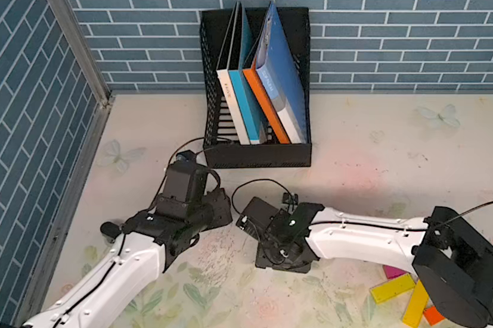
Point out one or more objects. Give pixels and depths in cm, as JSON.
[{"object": "orange book", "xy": [282, 138], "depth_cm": 101.3}, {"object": "black mesh file holder", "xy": [220, 144], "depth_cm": 112.4}, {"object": "teal book", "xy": [246, 94], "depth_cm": 89.8}, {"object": "blue folder", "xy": [277, 75], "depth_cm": 90.3}, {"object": "white book", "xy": [226, 80], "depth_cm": 86.2}]
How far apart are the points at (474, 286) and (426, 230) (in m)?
0.083
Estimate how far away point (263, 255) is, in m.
0.818
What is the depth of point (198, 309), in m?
0.863
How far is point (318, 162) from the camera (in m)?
1.087
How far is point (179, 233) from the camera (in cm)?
61.7
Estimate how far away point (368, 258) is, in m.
0.596
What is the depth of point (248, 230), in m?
0.737
